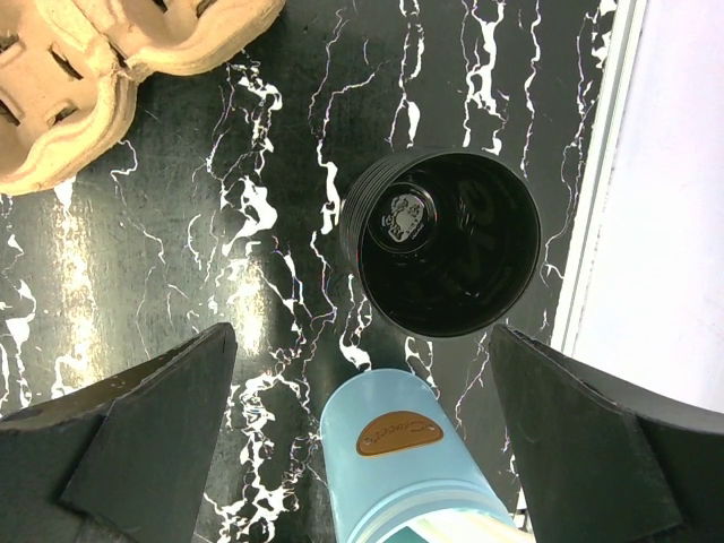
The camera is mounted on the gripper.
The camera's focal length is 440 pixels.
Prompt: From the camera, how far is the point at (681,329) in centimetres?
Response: 33.6cm

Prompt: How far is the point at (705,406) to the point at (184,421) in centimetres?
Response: 36.2cm

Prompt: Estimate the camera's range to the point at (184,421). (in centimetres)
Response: 10.7cm

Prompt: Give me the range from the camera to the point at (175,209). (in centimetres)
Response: 30.9cm

